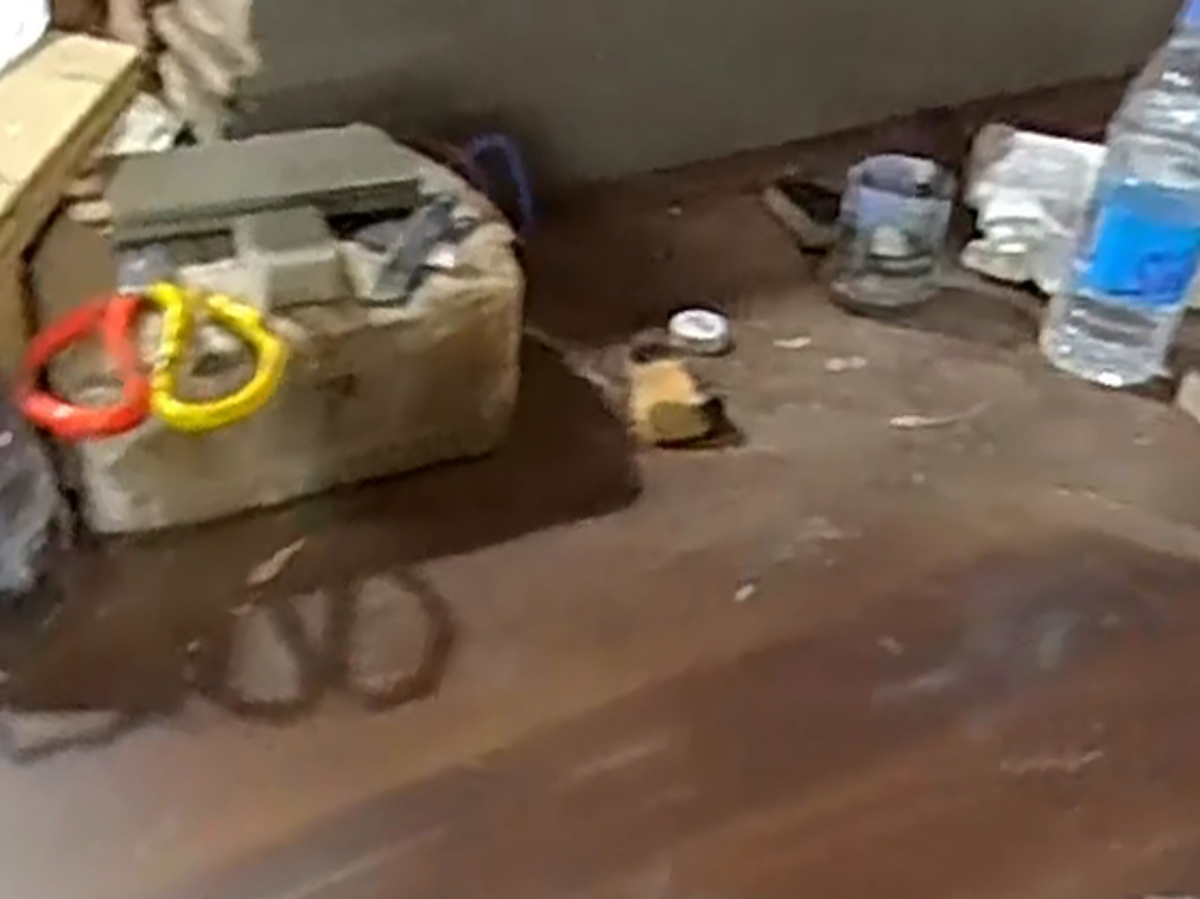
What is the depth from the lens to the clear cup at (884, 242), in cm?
87.2
